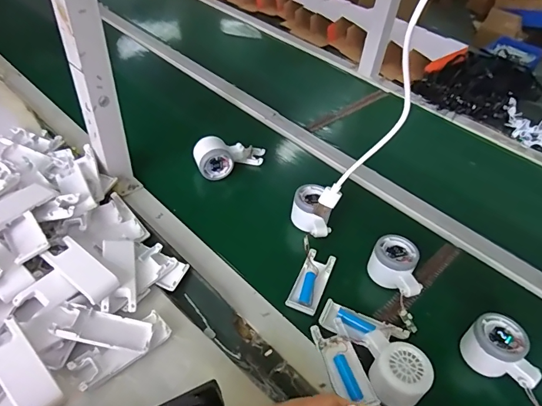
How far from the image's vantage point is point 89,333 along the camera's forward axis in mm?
423

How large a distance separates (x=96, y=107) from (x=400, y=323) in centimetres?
49.8

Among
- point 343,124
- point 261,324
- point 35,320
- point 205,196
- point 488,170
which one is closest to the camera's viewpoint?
point 35,320

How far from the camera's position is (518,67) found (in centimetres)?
107.0

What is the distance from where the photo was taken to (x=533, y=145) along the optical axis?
85.7 centimetres

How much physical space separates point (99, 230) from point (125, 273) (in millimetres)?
108

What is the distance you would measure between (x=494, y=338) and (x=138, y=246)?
1.474 ft

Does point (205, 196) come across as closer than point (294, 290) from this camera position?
No

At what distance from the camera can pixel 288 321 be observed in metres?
0.485

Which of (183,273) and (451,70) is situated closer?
(183,273)

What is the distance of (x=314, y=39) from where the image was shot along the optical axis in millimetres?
1186

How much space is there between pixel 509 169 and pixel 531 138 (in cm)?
12.7

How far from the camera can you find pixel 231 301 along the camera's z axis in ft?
1.649

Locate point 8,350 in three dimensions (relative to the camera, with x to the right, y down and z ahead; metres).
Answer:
(-0.258, 0.146, 0.383)

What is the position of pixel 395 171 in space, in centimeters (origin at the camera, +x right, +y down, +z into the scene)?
(29.2, -7.4, 94.2)

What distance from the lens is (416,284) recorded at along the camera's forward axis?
0.518 meters

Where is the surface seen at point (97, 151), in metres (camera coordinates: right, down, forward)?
(-0.260, -0.077, 0.600)

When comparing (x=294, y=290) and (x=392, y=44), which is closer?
(x=294, y=290)

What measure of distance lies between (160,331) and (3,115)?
553 millimetres

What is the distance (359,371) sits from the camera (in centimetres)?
43.7

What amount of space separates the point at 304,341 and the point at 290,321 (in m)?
0.030

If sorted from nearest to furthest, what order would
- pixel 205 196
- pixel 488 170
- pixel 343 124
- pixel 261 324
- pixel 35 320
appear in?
pixel 35 320
pixel 261 324
pixel 205 196
pixel 488 170
pixel 343 124

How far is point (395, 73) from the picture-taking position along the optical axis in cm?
102.8
